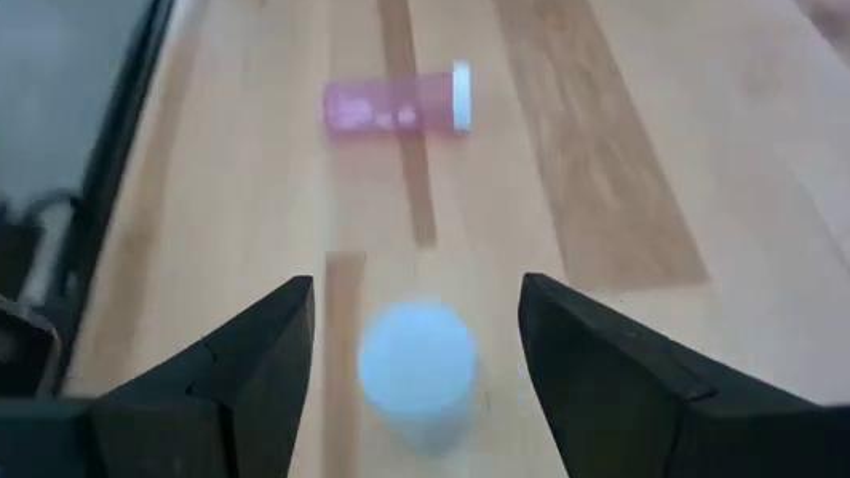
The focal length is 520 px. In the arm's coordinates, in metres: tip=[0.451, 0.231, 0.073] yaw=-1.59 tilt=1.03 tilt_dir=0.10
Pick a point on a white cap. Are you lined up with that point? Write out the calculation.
White cap: at (416, 366)
Spot straight below the gripper: (423, 320)
Gap right in the picture ≈ -0.003 m
Gap up in the picture ≈ -0.010 m
Picture right, in the arm's axes = (cos(yaw), sin(yaw)) = (cos(-1.59), sin(-1.59)) = (-0.019, -1.000)
Picture up, in the arm's axes = (-sin(yaw), cos(yaw)) = (1.000, -0.019)
Move = gap right × picture right + gap up × picture up = -0.003 × (-0.019, -1.000) + (-0.010) × (1.000, -0.019) = (-0.010, 0.003) m
New position = tip + move = (0.451, 0.231) + (-0.010, 0.003) = (0.441, 0.234) m
Distance to move = √((-0.010)² + 0.003²) = 0.010 m
Lined up (within 0.02 m)? 0.010 < 0.02, so yes
